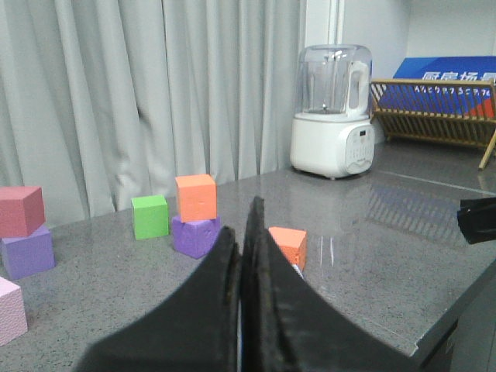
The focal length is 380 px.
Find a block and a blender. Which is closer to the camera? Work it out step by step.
Block: pixel (21, 201), depth: about 55.6 cm
Blender: pixel (333, 129), depth: about 103.5 cm
Compare the depths: 55.6 < 103.5
Closer to the camera: block
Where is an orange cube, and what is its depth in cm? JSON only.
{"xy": [290, 239], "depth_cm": 56.8}
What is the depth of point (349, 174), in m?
1.080
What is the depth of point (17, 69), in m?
0.648
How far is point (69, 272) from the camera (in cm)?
59.1
